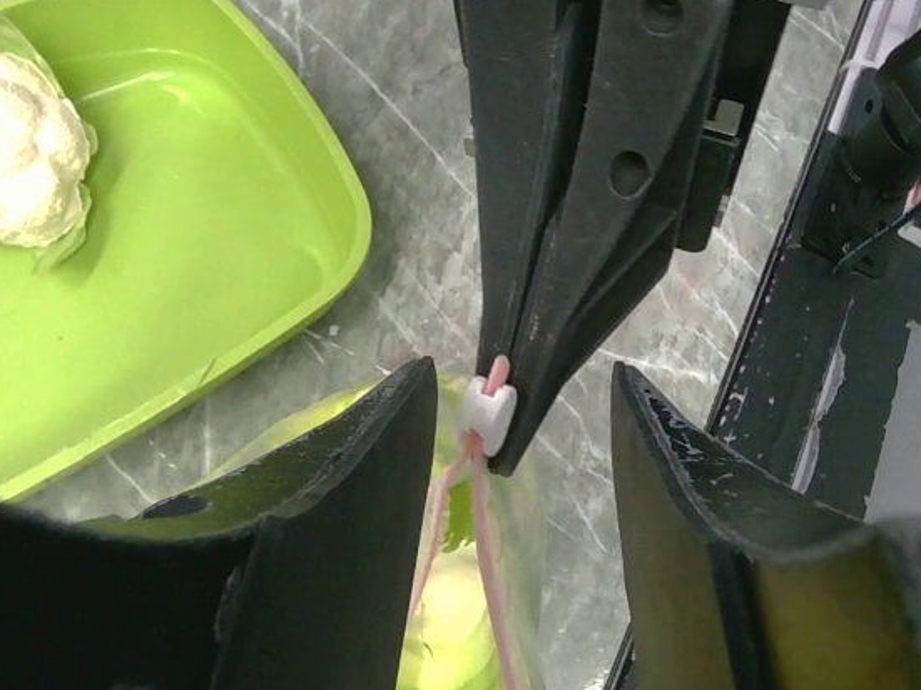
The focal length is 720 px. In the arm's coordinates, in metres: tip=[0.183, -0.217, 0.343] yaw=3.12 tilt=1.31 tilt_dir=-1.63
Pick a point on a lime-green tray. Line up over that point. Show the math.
Lime-green tray: at (15, 365)
Spot straight below the gripper: (514, 401)
Error right in the image ≈ -0.278 m
Error up in the image ≈ 0.089 m
Image right, in the arm's axes = (cos(yaw), sin(yaw)) = (cos(3.12), sin(3.12)) = (-1.000, 0.022)
Image up, in the arm's axes = (-sin(yaw), cos(yaw)) = (-0.022, -1.000)
Move = error right × image right + error up × image up = -0.278 × (-1.000, 0.022) + 0.089 × (-0.022, -1.000) = (0.276, -0.095) m
New position = tip + move = (0.183, -0.217) + (0.276, -0.095) = (0.459, -0.312) m
Distance to move = √(0.276² + (-0.095)²) = 0.292 m
Already lined up (within 0.02 m)? 0.292 ≥ 0.02, so no
